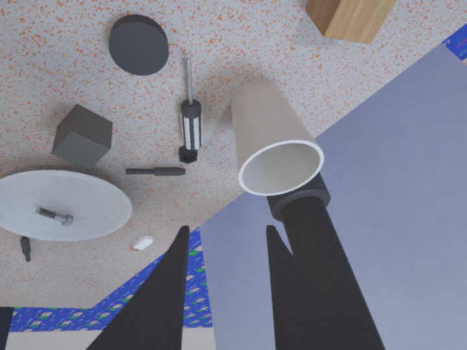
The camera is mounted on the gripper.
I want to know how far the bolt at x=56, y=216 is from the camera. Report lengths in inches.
14.2
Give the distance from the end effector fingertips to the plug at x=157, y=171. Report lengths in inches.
9.3
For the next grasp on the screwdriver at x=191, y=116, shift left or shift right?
left
